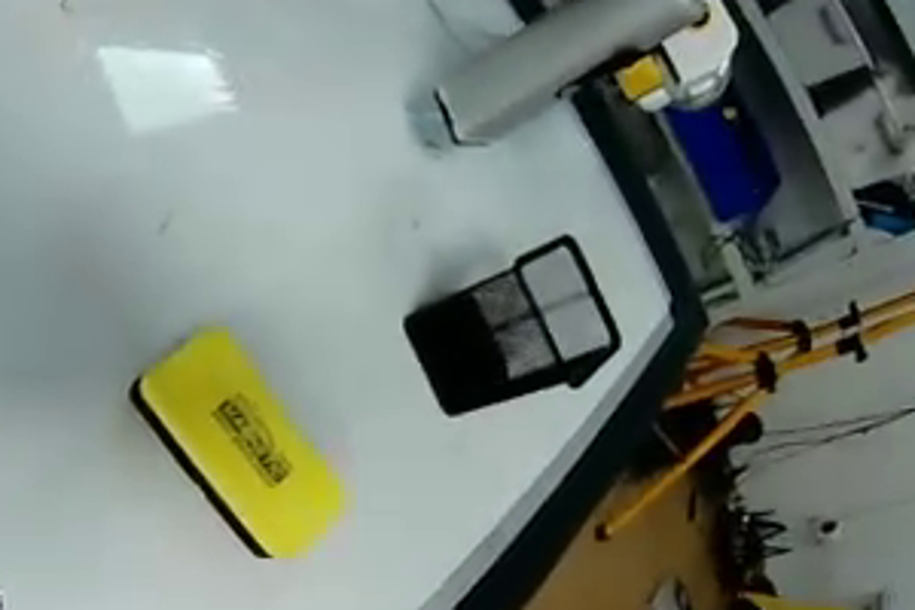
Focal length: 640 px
- Longest visible extent of the holder at (516,321)? (Unit: mm) A rough figure will do. Answer in JSON.
- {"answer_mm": 124}
- Would a 150 mm slot accommodate the holder at (516,321) widthwise? Answer in JSON.
- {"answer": true}
- Distance from the holder at (516,321) to the eraser at (239,440)? (Unit: mm) A rough figure will do. Answer in JSON.
- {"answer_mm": 164}
- How far off is the holder at (516,321) from whoever took this picture? (Unit: mm) A rough figure will do. Answer in JSON.
- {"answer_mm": 350}
